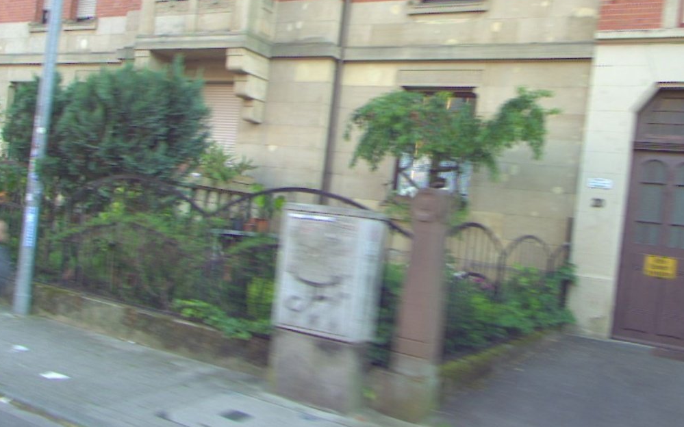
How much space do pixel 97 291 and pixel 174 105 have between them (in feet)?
6.85

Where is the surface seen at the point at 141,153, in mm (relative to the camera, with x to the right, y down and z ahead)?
(-2084, -601, 6997)

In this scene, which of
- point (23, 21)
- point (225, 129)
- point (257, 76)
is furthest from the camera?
point (23, 21)

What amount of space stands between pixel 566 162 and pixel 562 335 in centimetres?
261

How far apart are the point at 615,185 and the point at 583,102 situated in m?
1.38

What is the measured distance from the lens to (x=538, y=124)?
8.29m

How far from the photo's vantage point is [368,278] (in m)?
5.13

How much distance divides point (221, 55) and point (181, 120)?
6.19 metres

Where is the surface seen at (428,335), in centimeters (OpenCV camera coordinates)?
(65, 89, 509)

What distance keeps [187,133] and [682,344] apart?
24.8ft

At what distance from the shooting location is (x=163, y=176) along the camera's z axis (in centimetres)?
684

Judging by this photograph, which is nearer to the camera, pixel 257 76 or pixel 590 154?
pixel 590 154

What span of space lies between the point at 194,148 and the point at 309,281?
2493 millimetres

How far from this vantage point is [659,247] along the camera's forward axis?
1000 cm

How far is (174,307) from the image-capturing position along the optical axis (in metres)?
6.77

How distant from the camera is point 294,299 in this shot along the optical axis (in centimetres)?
536

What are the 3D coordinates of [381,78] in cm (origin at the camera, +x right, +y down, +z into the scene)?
(72, -236, 1231)

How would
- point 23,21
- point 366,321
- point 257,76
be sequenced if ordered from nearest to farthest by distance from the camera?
point 366,321, point 257,76, point 23,21

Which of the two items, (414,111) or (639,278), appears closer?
(414,111)

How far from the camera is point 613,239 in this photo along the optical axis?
10124mm

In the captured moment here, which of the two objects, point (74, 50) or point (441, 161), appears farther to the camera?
point (74, 50)

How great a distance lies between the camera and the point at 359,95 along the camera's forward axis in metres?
12.5

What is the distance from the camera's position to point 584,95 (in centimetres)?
1056
